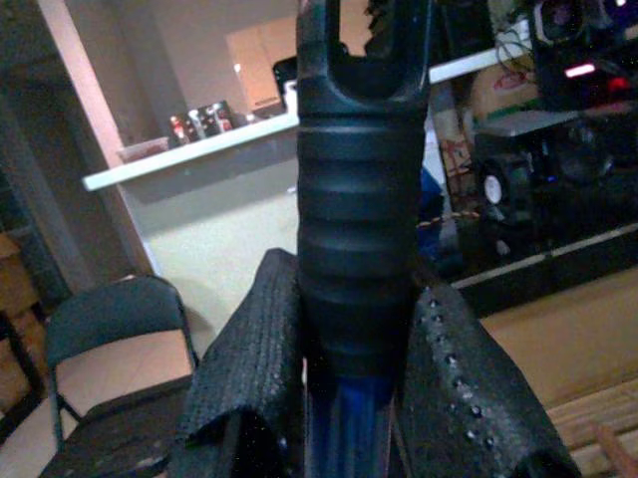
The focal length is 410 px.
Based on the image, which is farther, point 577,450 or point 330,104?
point 577,450

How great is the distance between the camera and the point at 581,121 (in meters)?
0.790

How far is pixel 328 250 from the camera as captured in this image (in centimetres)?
7.1

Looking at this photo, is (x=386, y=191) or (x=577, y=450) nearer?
(x=386, y=191)

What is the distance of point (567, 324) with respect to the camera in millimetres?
627

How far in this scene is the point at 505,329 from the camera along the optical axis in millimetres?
618

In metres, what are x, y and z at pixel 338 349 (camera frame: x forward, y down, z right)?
(0.077, 0.022, 0.004)

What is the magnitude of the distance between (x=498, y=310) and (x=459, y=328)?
58.8 centimetres

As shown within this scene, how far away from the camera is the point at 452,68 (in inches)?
41.56

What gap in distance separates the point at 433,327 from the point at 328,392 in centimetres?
2.8

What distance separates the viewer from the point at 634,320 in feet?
2.096

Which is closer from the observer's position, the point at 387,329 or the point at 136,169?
the point at 387,329

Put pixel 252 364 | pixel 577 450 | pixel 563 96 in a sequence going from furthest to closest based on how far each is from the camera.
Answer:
pixel 563 96 > pixel 577 450 > pixel 252 364

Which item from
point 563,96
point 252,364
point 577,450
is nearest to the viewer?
point 252,364

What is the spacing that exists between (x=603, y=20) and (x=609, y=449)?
804 mm

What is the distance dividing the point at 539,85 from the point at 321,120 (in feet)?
3.604

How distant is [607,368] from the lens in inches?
25.58

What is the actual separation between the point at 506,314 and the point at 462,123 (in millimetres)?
845

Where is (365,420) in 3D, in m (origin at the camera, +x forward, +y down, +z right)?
(0.083, 0.039, 0.010)

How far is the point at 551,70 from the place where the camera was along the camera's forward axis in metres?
0.931

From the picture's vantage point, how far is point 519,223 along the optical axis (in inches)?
27.18

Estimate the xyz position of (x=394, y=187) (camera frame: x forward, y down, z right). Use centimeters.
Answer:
(6.9, -0.8, 1.3)

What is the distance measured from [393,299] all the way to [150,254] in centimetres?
131.7
